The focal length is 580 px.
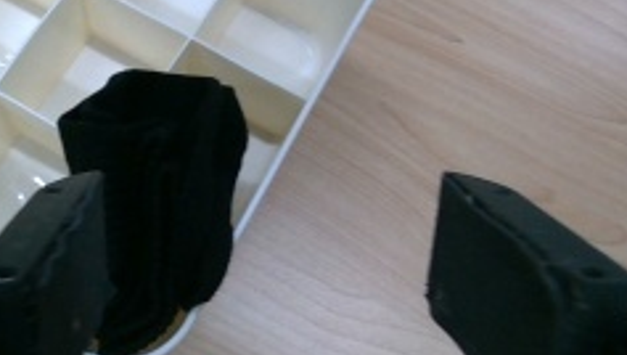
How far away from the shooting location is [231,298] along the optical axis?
261 millimetres

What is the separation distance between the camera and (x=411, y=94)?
12.38 inches

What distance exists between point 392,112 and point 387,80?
0.02 m

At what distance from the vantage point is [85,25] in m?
0.27

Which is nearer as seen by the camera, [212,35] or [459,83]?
[212,35]

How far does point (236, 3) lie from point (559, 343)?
0.25m

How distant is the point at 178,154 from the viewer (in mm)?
183

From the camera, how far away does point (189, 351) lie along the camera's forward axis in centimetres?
25.0

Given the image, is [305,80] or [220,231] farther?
[305,80]

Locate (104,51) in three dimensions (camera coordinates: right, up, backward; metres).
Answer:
(-0.106, 0.064, -0.278)

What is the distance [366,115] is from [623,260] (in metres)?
0.15

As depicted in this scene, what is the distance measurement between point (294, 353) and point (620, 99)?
0.747ft

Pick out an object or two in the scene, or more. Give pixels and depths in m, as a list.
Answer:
- soft ribbed black sock (165, 186): 0.180 m

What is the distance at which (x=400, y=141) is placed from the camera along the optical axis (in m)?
0.30

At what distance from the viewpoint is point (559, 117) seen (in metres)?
0.33

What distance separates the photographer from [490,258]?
0.09 metres

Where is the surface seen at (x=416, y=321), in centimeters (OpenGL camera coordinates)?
(4.6, -6.7, -27.8)

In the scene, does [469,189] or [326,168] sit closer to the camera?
[469,189]
